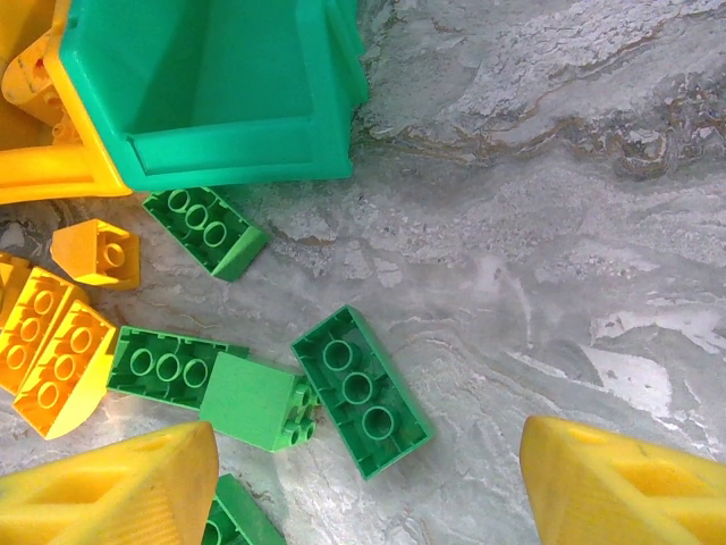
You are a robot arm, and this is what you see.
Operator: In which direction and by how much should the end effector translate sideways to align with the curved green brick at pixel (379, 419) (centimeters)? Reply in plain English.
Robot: Lining my fingers up with the curved green brick at pixel (379, 419) takes a sideways move of 0.5 centimetres right.
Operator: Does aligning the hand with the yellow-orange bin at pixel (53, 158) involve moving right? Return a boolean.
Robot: False
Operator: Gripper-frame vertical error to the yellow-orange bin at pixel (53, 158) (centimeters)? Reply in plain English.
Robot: The TCP, moving up or down in the gripper frame to center on the yellow-orange bin at pixel (53, 158), needs to go 2.8 centimetres up.
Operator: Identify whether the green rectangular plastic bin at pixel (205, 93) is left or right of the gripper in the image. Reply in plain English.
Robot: To bring the tool in line with the green rectangular plastic bin at pixel (205, 93), nudge it left.
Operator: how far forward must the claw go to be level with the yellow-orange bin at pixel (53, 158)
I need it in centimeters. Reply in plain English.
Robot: The along-axis distance from the fingertips to the yellow-orange bin at pixel (53, 158) works out to 16.5 centimetres.
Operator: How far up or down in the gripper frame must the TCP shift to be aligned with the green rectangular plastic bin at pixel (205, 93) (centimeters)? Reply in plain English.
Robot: Measured in the wrist cam image, the green rectangular plastic bin at pixel (205, 93)'s vertical distance from the end effector's aim line is 5.6 centimetres up.
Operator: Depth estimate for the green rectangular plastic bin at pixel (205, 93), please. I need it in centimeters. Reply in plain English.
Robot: The camera's distance to the green rectangular plastic bin at pixel (205, 93) comes out to 26.6 centimetres.
